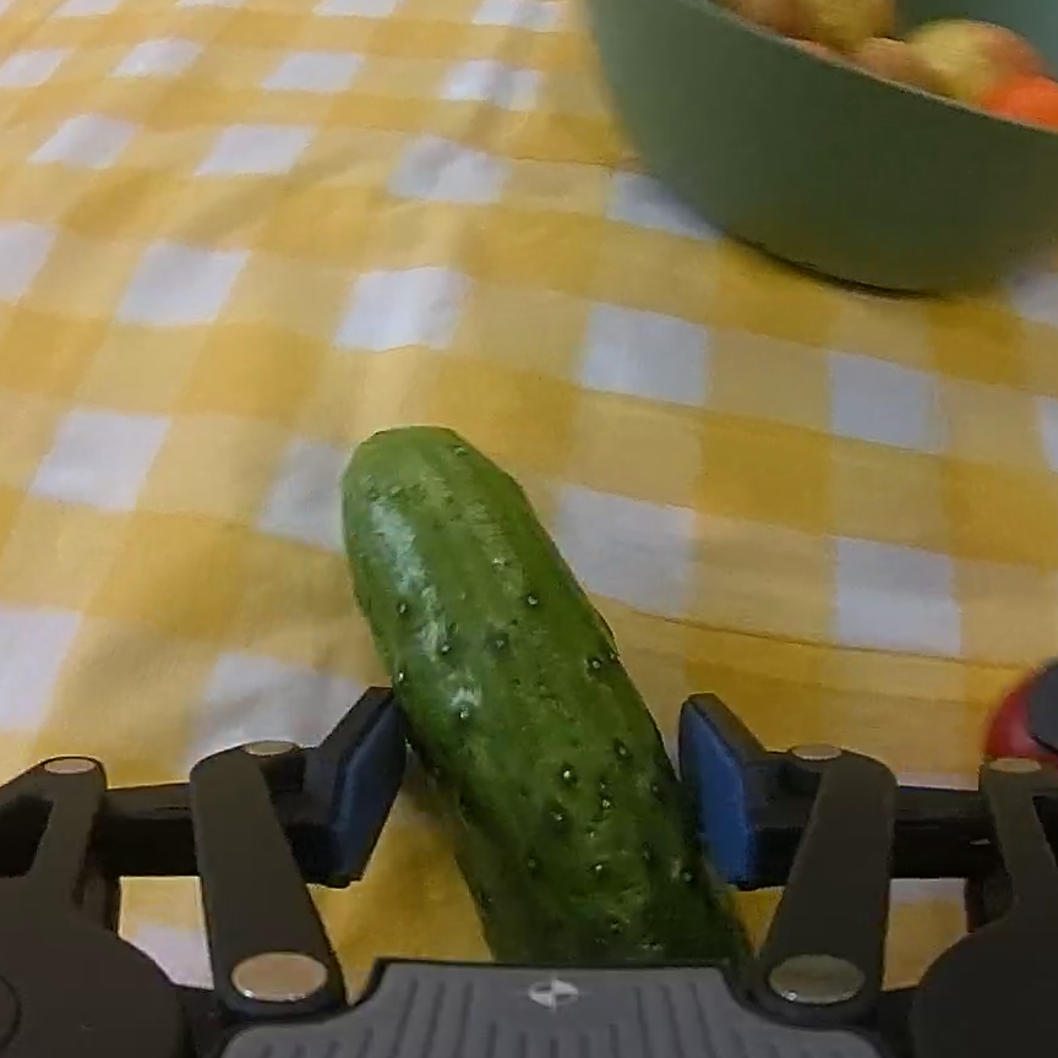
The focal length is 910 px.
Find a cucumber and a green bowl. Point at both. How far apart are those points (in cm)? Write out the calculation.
Cucumber: pixel (536, 740), depth ≈ 12.3 cm
Green bowl: pixel (856, 176), depth ≈ 19.2 cm
Gap across the image ≈ 12.8 cm
Depth gap = 19.2 - 12.3 = 6.9 cm
Total distance = sqrt(gap across the image^2 + depth gap^2) = sqrt(12.8^2 + 6.9^2) = 14.5 cm
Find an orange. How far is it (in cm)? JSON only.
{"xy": [1034, 99], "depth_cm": 20.1}
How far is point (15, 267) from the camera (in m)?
0.226
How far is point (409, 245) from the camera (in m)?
0.239
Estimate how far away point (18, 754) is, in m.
0.157
